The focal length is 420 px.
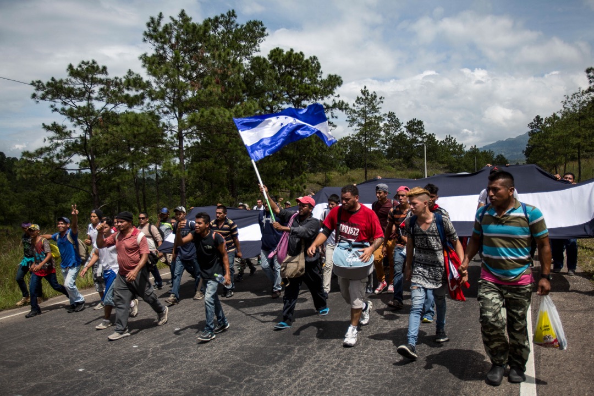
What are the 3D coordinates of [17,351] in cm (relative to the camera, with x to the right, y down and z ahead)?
(-388, 214, 581)

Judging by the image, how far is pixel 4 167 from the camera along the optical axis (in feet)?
246

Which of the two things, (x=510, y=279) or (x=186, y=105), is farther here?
(x=186, y=105)

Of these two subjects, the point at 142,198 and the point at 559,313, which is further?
the point at 142,198

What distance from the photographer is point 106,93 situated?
79.2ft

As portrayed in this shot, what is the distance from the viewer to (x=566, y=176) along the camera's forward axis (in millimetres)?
8969

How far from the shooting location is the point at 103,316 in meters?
7.35

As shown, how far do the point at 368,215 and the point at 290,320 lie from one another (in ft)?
6.52

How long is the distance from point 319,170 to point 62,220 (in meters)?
22.6

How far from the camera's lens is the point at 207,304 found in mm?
5602

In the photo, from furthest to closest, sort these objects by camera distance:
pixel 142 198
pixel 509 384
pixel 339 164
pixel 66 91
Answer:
pixel 142 198
pixel 339 164
pixel 66 91
pixel 509 384

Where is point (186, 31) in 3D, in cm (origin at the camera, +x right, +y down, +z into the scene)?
(-519, -778, 1956)

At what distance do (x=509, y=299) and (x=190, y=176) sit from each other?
16765 mm

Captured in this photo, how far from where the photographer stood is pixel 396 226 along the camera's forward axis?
673 centimetres

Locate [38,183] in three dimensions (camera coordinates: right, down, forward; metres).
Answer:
(-30.05, -1.63, 48.56)

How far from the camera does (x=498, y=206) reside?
12.8 feet

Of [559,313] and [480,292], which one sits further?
[559,313]

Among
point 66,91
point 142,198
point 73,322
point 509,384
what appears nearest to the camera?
point 509,384

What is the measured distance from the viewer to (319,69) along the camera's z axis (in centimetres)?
2894

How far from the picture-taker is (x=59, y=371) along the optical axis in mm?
4918

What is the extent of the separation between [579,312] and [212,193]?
21.4 m

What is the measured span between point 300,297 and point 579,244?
8.38 meters

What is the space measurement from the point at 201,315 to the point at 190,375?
247cm
